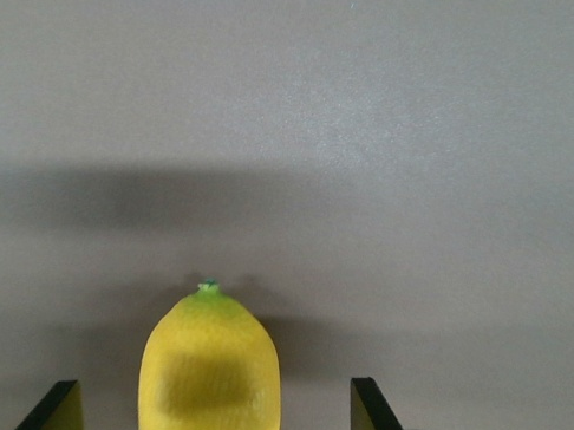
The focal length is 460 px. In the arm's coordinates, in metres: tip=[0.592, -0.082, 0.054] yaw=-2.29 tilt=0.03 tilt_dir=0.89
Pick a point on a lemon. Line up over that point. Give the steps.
Lemon: at (209, 405)
Going straight down, the gripper lands at: (220, 370)
Error right in the picture: about -0.004 m
Error up in the picture: about -0.013 m
Picture right, in the arm's axes = (cos(yaw), sin(yaw)) = (cos(-2.29), sin(-2.29)) = (-0.659, -0.752)
Picture up, in the arm's axes = (-sin(yaw), cos(yaw)) = (0.752, -0.659)
Move = error right * picture right + error up * picture up = -0.004 * (-0.659, -0.752) + (-0.013) * (0.752, -0.659) = (-0.007, 0.012) m
Goal = tip + move = (0.592, -0.082) + (-0.007, 0.012) = (0.585, -0.070) m
Length of the move = sqrt((-0.007)^2 + 0.012^2) = 0.014 m
Already lined up (within 0.02 m)? 0.014 < 0.02, so yes
